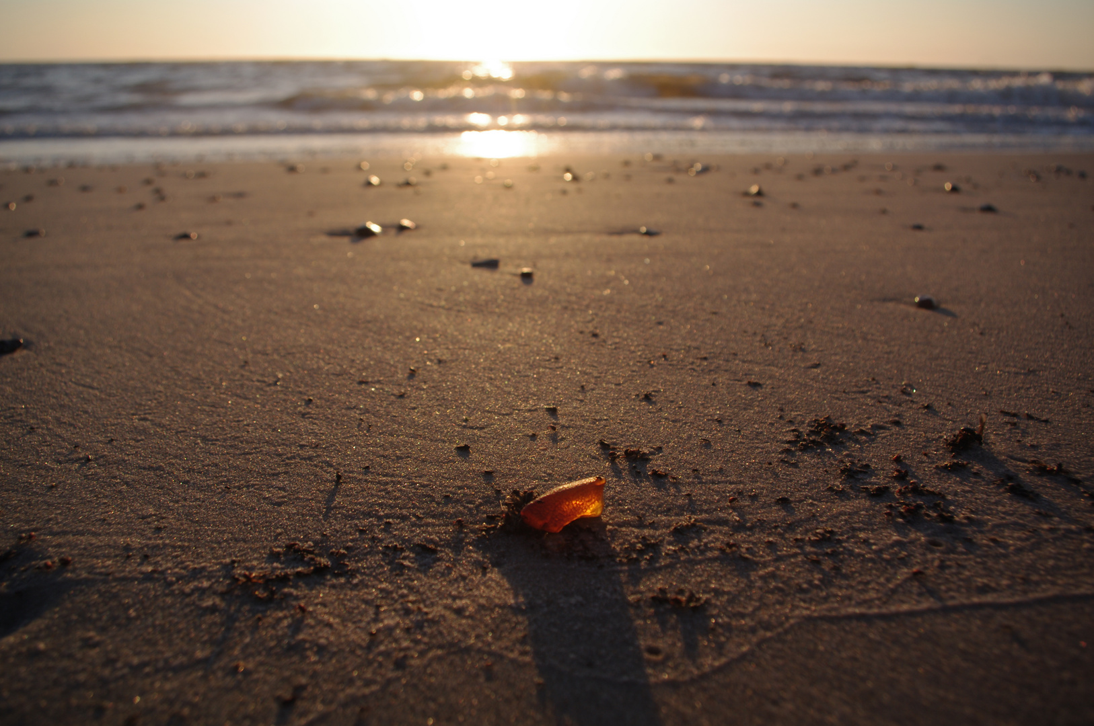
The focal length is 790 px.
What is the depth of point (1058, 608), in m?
0.300
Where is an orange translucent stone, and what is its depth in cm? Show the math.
Pixel: (566, 504)
Edge pixels: (524, 521), (603, 490)
Size in pixels = sqrt((603 - 524)**2 + (521 - 490)**2) = 85 px
True size ~ 3.5 cm
Depth = focal length * true size / size in pixels = 790 * 3.5 / 85 = 32.5 cm
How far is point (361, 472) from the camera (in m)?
0.357
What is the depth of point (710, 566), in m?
0.318
